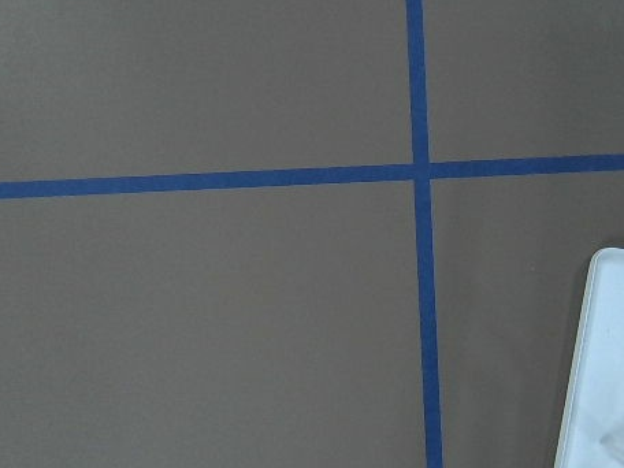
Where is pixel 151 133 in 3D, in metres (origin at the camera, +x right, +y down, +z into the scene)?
(-0.099, -0.062, 0.397)

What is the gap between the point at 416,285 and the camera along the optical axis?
1.279 ft

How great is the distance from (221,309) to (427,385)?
0.446 feet

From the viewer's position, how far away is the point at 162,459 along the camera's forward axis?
395mm

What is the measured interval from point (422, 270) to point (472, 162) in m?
0.073

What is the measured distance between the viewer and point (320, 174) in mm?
393

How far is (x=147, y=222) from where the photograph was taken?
397 millimetres

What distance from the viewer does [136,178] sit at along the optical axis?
397 mm

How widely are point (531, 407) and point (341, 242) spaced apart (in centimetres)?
15.5

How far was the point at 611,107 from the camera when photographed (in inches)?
15.24

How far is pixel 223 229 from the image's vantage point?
0.395 meters

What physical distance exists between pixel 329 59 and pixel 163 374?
22.0 cm

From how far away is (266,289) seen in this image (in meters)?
0.393

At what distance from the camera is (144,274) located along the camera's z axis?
1.301ft

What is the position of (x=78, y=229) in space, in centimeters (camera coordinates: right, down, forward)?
(-14.4, -0.3, 39.8)

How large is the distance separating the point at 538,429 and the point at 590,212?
0.137 meters

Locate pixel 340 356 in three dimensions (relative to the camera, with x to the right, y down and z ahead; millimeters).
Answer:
(17, 76, 391)

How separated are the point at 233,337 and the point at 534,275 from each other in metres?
0.189
